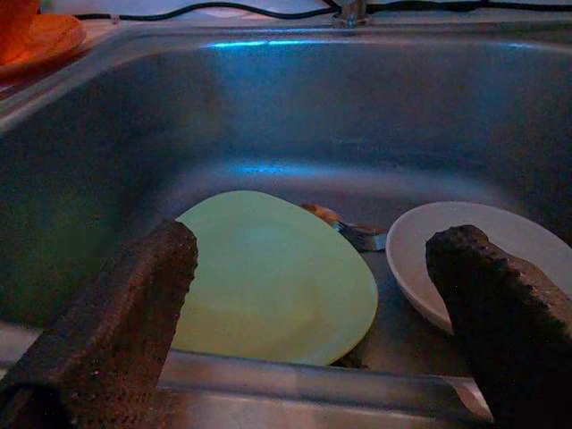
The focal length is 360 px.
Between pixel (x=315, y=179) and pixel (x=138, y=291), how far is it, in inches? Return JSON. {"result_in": 15.2}
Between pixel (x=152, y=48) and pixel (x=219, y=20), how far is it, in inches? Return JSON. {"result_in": 4.3}
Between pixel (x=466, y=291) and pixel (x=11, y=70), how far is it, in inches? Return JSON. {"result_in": 15.0}
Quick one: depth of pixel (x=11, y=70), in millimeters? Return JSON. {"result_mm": 304}
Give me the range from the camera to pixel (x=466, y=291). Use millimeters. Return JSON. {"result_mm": 86}
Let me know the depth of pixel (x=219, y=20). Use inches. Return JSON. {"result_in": 17.3}
